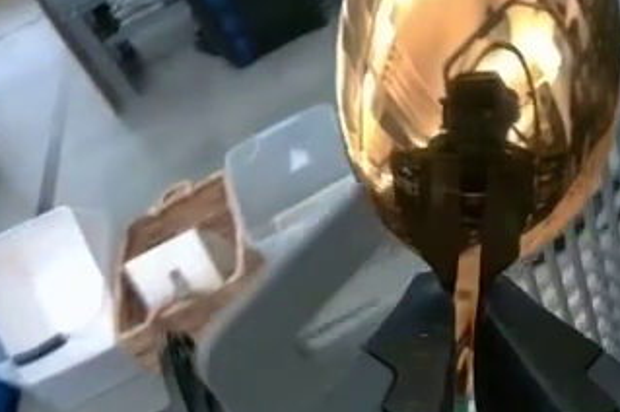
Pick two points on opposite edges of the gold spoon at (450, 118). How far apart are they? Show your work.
Physical span ≈ 4.5 cm
Endpoints: (337, 118), (615, 118)
Span in the image = 615 - 337 = 278 px
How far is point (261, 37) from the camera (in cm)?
272.3
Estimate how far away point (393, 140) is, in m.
0.098
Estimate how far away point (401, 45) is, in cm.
9.4
